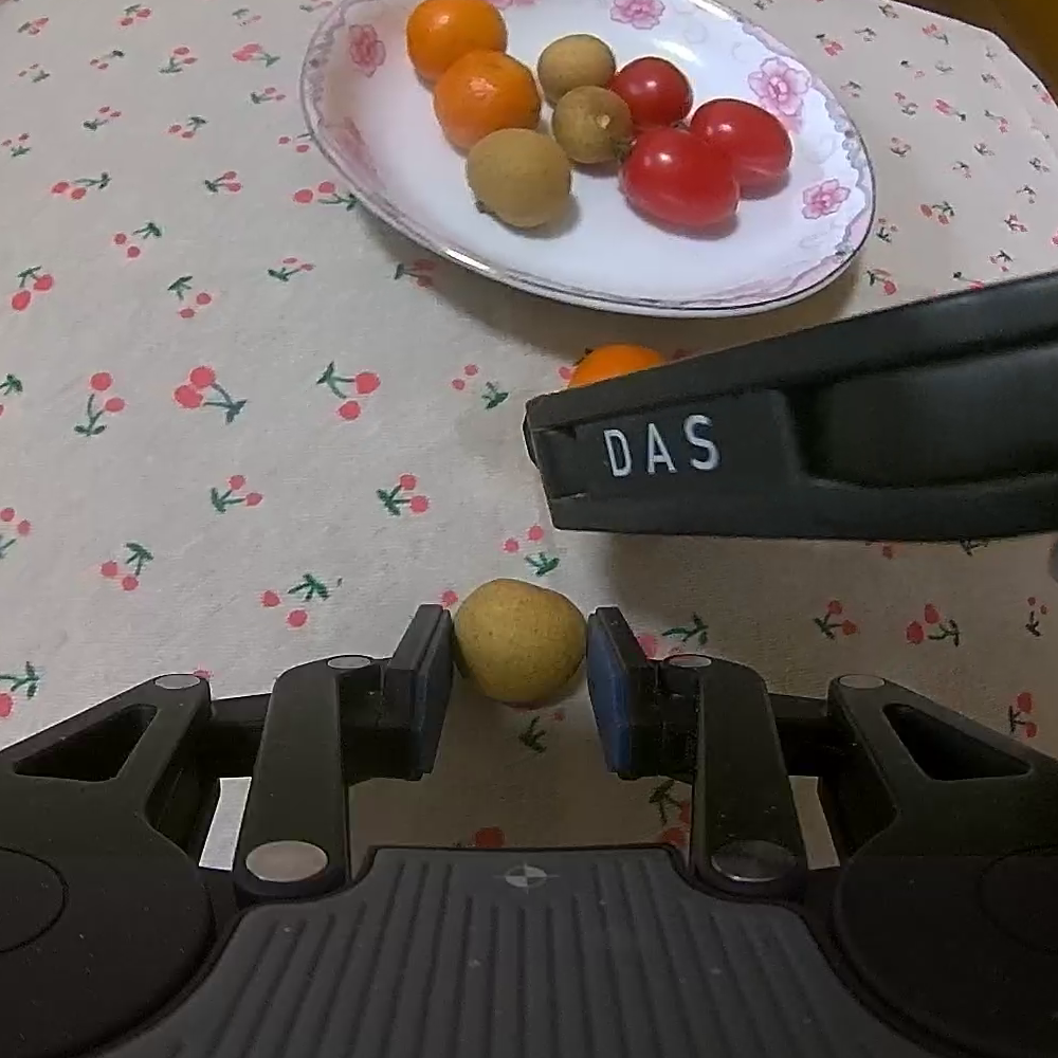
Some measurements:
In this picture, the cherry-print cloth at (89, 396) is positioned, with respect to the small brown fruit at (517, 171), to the left.
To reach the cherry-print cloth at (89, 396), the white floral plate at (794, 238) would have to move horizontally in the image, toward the left.
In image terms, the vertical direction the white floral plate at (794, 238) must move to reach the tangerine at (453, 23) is up.
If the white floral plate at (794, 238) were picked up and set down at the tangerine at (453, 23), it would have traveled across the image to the left.
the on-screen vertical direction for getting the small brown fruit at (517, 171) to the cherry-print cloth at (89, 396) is down
